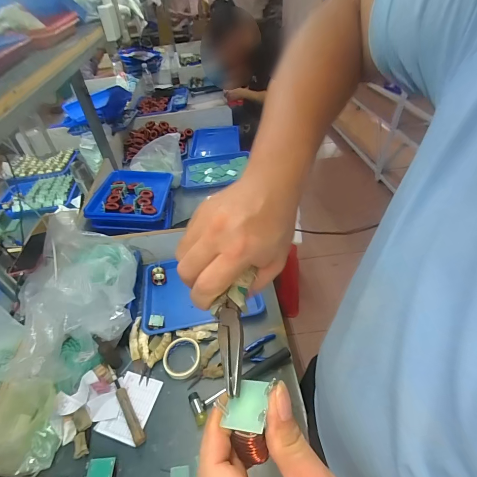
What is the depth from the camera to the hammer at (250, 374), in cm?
64.1
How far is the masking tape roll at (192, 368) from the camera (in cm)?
70.2
